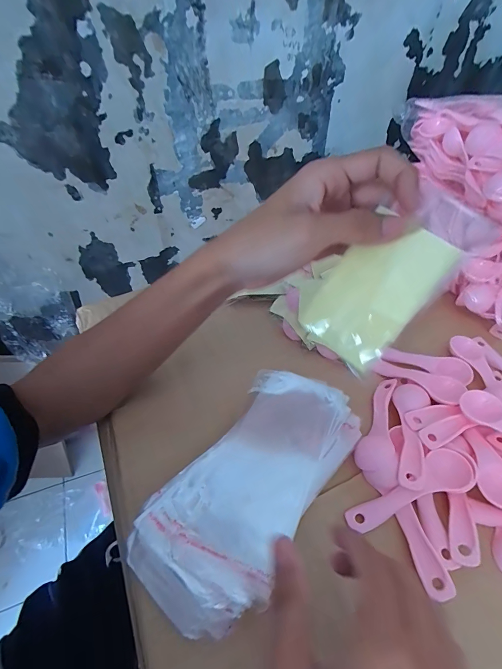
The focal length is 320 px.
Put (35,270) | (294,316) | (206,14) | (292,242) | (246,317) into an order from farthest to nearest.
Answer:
(35,270) > (206,14) > (246,317) > (294,316) > (292,242)

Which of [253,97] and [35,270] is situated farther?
[35,270]

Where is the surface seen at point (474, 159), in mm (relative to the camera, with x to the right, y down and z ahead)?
(264, -204, 381)

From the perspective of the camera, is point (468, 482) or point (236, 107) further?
point (236, 107)

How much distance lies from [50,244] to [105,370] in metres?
0.716

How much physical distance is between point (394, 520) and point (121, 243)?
2.944ft

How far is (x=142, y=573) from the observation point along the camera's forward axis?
219 mm

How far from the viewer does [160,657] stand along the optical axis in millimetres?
198

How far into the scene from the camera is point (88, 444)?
112.9 centimetres

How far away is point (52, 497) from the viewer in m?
0.926

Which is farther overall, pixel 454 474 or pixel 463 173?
pixel 463 173

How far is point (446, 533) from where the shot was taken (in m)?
0.237

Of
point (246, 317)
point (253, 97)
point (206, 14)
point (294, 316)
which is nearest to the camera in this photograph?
point (294, 316)

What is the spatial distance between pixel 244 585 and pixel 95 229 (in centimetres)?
87.2

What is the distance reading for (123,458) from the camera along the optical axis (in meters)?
0.289

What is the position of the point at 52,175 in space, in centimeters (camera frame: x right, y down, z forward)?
(-42.7, -34.2, 74.8)

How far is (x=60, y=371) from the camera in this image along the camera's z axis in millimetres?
285

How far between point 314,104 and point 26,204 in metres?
0.722

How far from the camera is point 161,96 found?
28.09 inches

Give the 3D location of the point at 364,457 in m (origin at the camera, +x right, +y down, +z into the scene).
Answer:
(0.101, 0.110, 0.275)

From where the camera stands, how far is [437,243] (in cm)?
19.0

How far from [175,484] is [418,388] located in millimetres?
247

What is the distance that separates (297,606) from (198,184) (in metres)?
0.901
